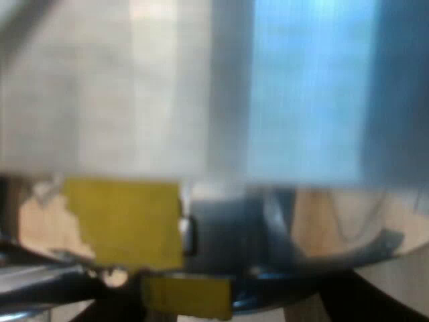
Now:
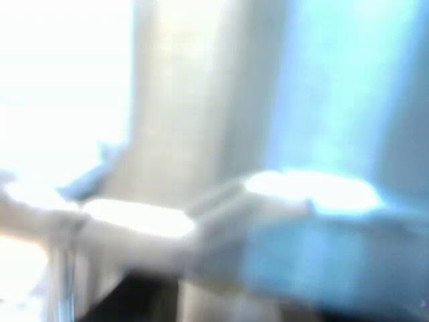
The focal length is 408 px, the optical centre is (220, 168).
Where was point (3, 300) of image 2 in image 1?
out of view
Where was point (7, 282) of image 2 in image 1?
out of view
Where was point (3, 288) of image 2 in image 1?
out of view
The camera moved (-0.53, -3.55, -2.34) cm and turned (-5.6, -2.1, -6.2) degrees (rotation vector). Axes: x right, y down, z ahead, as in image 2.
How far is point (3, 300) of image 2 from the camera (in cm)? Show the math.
Same point in image 1: out of view, so can't triangulate
Estimated depth ≈ 40.7 cm
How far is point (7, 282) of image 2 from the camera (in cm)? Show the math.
Same point in image 1: out of view, so can't triangulate
Estimated depth ≈ 43.2 cm
